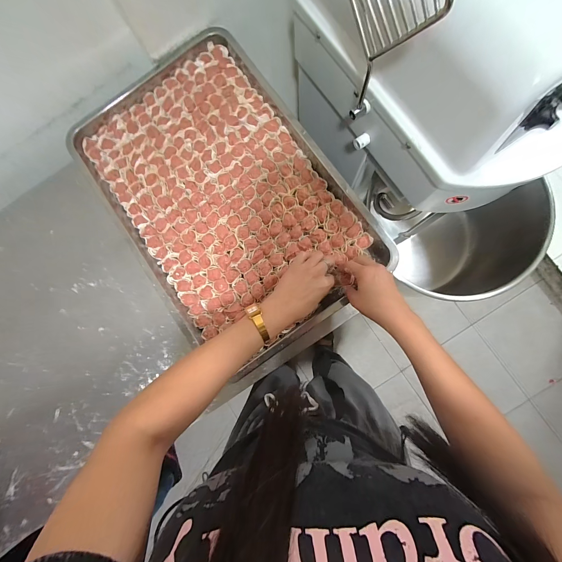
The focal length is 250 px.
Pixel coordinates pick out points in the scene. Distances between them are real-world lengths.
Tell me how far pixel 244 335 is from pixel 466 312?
1311 millimetres

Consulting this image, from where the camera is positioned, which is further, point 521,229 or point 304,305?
point 521,229

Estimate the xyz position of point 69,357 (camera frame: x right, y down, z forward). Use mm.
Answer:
(-417, 151, 502)

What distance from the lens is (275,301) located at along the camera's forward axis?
355mm

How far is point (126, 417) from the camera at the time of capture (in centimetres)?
25.0

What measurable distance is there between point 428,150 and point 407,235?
58.7 centimetres

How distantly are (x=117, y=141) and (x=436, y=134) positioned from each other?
57.8 cm

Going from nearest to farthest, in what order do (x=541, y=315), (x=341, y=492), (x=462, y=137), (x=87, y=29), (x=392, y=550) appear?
(x=392, y=550) < (x=341, y=492) < (x=462, y=137) < (x=87, y=29) < (x=541, y=315)

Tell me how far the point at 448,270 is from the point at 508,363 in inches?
23.23

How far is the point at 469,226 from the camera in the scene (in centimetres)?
89.6

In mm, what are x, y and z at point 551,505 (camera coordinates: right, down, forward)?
(250, 207, 234)

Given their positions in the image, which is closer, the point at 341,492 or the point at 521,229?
the point at 341,492

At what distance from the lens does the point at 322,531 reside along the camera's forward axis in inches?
6.24

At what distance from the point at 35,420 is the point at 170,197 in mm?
511

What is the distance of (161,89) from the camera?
50.6 centimetres

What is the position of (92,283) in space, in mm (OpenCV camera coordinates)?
(-386, 5, 519)

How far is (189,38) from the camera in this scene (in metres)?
0.484

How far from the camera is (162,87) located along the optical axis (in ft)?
1.659

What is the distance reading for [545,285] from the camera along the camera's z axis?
118.8 centimetres

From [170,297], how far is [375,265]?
0.358 metres

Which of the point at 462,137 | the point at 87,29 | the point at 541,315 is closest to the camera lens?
the point at 462,137

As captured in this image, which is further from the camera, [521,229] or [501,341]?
[501,341]

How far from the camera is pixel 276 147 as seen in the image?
48.1cm
